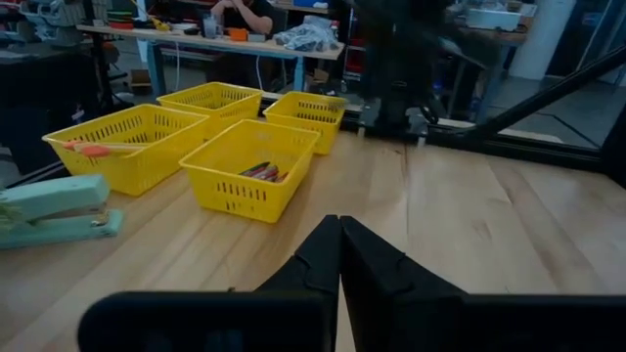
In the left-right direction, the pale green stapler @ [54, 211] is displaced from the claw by 23.3 cm left.
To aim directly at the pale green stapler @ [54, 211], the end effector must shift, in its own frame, down.
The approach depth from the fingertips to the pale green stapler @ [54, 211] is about 14.4 cm.
